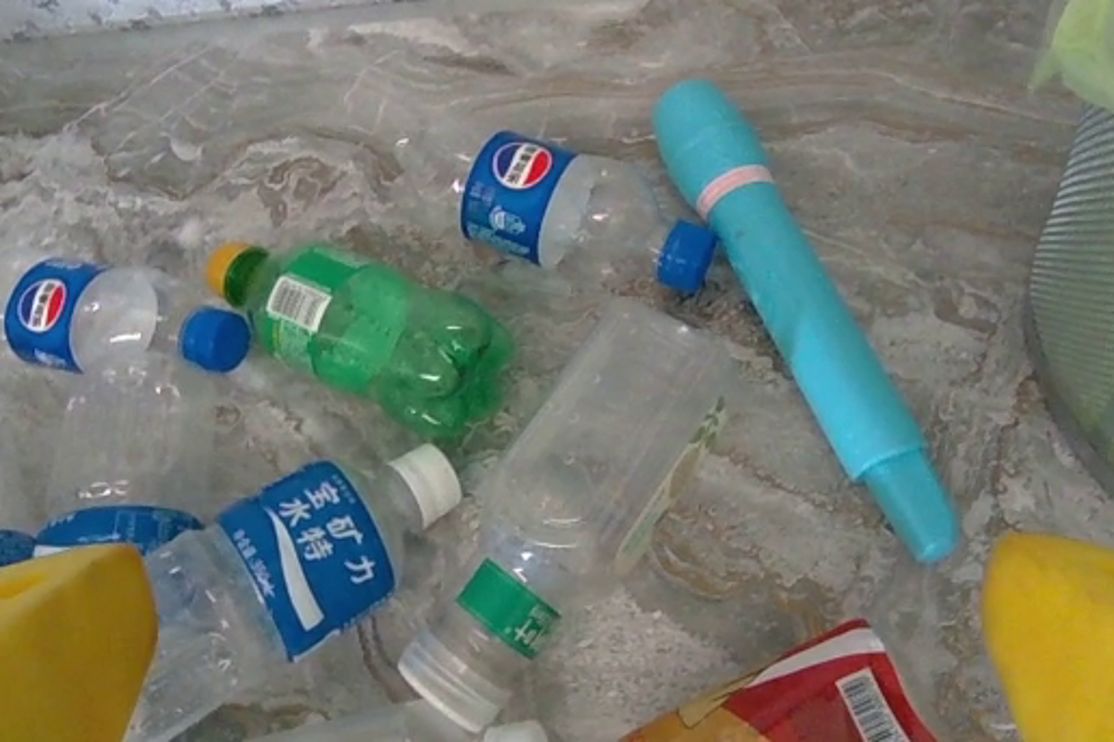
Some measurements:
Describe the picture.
Several empty plastic bottles, a teal tube-shaped object and a red packet lie on a marbled surface between two yellow gripper fingers.
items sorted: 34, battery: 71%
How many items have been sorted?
34 items
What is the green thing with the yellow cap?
It is a green plastic drink bottle.
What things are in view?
Plastic bottles, a teal tube-shaped object, a red packet
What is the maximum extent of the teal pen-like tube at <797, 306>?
234 millimeters
